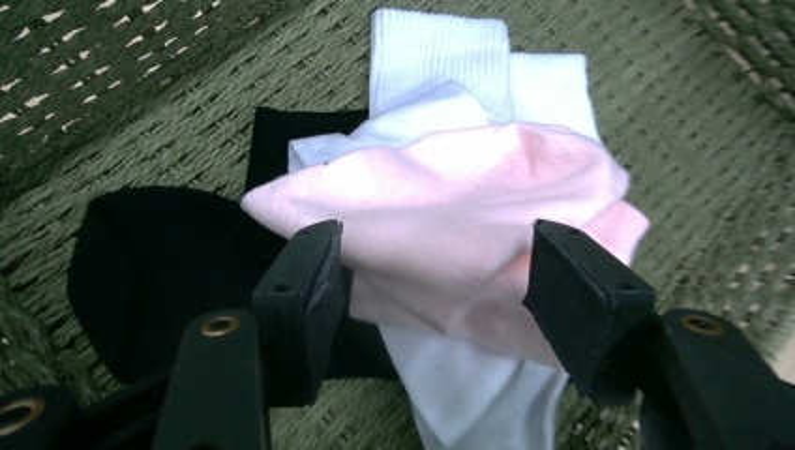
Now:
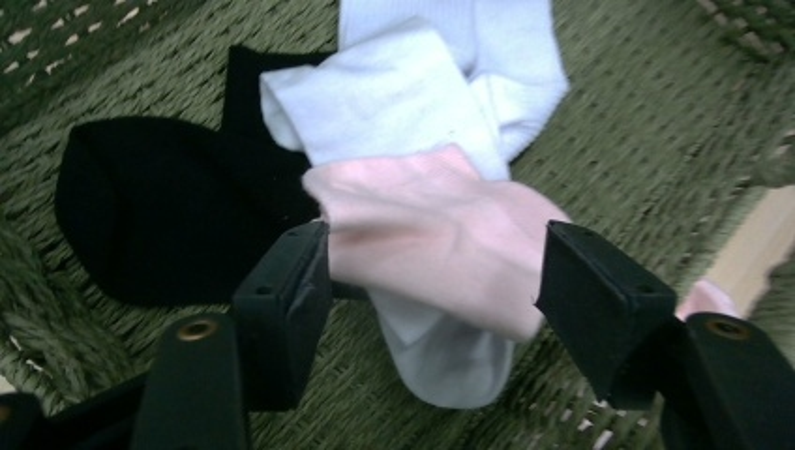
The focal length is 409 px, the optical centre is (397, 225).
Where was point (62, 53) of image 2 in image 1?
[80, 112]
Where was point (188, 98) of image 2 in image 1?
[209, 158]
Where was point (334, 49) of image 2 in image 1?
[364, 109]
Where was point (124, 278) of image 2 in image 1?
[139, 360]
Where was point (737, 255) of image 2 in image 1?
hidden
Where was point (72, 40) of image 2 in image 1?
[90, 99]
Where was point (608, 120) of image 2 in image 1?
[642, 183]
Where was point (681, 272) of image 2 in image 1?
hidden
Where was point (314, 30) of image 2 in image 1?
[342, 86]
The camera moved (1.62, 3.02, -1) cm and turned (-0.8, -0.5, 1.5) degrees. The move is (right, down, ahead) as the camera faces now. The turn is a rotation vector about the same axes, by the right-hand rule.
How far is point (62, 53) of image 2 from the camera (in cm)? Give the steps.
Same point in image 1: (80, 112)
Lens distortion: small
Without the rotation = (80, 112) rotated by (0.8, 0.5, -1.5) degrees = (82, 115)
Parallax in y = 115 - 53 = 62 px
Pixels from centre = 115 - 225 = -110 px
Depth = (focal length · move down - pixels from centre · move ahead) / parallax = (409 · 3.02 - (-110) · (-1)) / 62 = (1235.18 - 110) / 62 = 1125.18 / 62 = 18.1 cm
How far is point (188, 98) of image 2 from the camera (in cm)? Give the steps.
Same point in image 1: (209, 158)
Lens distortion: small
Without the rotation = (209, 158) rotated by (0.8, 0.5, -1.5) degrees = (211, 157)
Parallax in y = 157 - 98 = 59 px
Pixels from centre = 157 - 225 = -68 px
Depth = (focal length · move down - pixels from centre · move ahead) / parallax = (409 · 3.02 - (-68) · (-1)) / 59 = (1235.18 - 68) / 59 = 1167.18 / 59 = 19.8 cm
